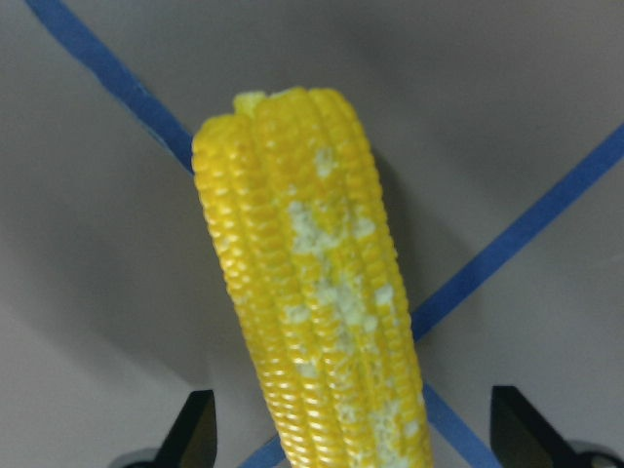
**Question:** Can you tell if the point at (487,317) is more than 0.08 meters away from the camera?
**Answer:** yes

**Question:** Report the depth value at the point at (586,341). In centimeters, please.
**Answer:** roughly 18.7 centimeters

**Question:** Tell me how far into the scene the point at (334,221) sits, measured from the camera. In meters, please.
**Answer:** roughly 0.126 meters

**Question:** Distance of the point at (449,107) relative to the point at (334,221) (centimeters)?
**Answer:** roughly 7.5 centimeters

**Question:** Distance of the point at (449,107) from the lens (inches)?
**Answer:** roughly 6.6 inches

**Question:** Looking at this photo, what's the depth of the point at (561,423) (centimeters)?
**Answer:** roughly 19.2 centimeters

